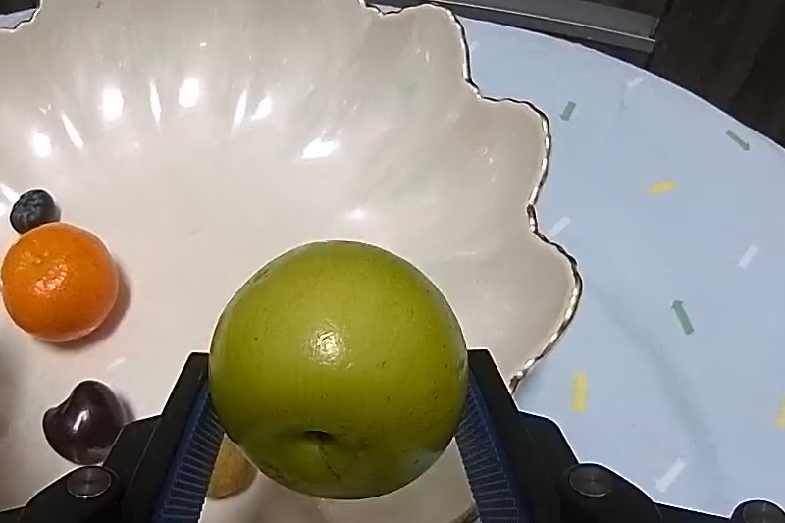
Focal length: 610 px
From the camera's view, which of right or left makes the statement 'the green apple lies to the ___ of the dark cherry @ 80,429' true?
right
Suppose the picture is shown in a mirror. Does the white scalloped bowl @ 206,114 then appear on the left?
no
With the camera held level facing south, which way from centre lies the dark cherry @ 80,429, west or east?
east
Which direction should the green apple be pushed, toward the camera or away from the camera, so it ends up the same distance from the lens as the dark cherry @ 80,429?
away from the camera
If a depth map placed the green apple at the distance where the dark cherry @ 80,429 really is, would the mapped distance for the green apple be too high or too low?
too high
